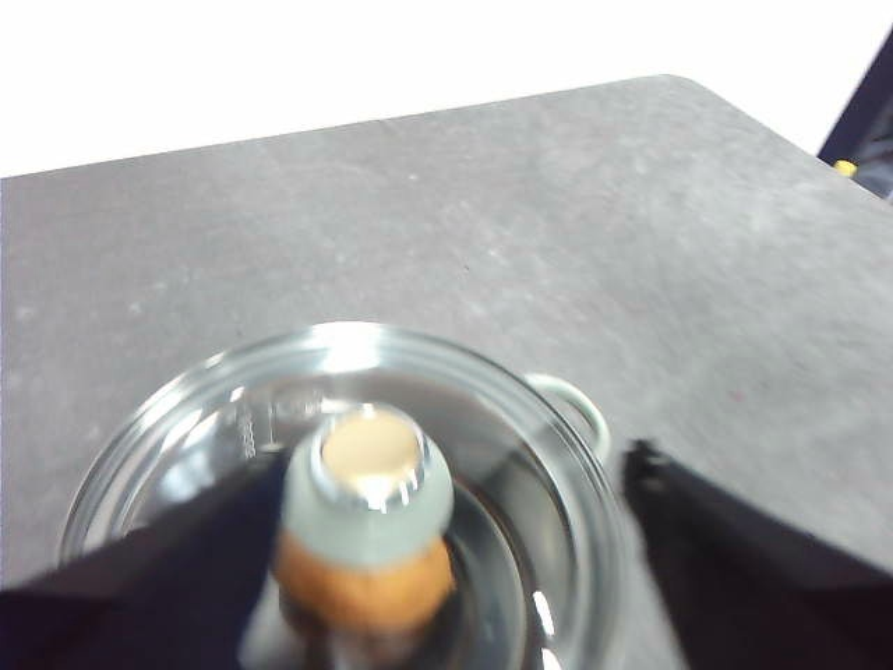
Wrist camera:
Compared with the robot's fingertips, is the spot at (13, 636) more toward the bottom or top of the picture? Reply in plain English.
The spot at (13, 636) is nearer the bottom of the picture than the robot's fingertips.
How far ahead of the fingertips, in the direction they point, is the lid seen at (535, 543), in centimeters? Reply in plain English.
Roughly 18.2 cm.
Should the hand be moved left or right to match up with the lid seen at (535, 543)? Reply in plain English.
Right.
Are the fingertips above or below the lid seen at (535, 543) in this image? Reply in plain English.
In the image, the fingertips are above the lid seen at (535, 543).
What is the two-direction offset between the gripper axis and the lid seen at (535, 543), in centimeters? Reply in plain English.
Go 4.5 cm right and 16.6 cm down.
